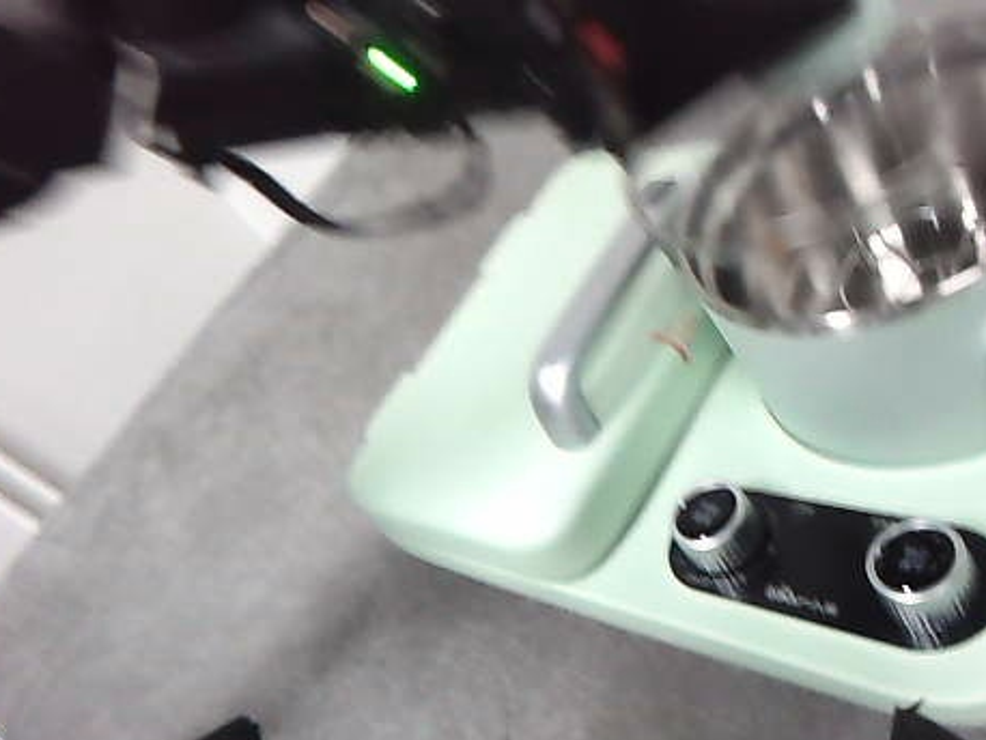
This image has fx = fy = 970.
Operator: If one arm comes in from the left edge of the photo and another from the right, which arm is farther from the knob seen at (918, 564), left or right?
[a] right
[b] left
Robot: [b]
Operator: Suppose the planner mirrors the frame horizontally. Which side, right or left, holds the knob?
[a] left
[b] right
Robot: [a]
